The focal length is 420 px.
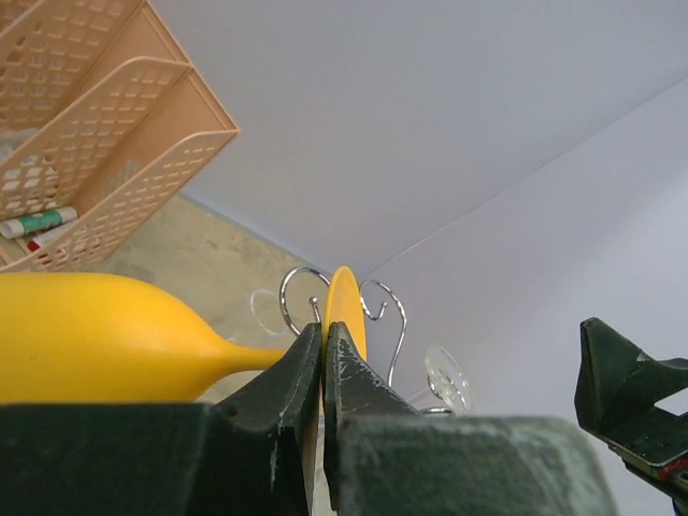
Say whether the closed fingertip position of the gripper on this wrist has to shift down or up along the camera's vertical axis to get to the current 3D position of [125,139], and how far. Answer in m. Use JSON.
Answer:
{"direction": "up", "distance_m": 0.162}

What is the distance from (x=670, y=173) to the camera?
735mm

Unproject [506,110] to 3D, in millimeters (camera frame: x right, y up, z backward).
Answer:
(287, 276, -757)

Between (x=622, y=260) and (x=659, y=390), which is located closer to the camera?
(x=659, y=390)

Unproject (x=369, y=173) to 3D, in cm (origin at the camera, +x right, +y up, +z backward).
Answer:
(3.9, 17.2, -81.6)

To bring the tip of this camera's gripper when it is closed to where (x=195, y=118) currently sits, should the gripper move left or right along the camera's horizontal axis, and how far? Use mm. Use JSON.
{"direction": "left", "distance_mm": 154}

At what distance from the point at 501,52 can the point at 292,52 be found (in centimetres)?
33.3

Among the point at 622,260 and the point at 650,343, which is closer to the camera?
the point at 650,343

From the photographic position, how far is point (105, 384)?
0.387ft

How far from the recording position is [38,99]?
17.53 inches

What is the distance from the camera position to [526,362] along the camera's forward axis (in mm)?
772

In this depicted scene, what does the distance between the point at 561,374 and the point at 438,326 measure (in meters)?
0.26

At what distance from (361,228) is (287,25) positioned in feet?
1.50

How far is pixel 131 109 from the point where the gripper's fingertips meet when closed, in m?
0.39

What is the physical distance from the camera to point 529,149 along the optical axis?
84.5cm

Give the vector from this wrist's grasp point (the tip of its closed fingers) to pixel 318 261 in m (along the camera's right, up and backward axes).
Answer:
(-0.065, 0.025, -0.853)

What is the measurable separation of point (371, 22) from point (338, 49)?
61mm

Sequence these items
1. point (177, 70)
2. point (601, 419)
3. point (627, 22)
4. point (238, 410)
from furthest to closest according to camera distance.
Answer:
1. point (627, 22)
2. point (177, 70)
3. point (601, 419)
4. point (238, 410)

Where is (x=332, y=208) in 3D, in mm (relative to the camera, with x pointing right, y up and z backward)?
(-35, 111, -869)

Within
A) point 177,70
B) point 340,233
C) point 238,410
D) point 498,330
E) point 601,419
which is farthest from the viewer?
point 340,233

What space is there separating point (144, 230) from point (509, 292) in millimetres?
675

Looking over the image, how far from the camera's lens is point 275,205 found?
830mm

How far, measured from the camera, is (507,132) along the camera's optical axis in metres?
0.80

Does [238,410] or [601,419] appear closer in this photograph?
[238,410]

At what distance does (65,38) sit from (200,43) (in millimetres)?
208

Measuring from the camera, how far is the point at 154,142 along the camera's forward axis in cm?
46.0

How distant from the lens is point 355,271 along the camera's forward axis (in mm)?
1063
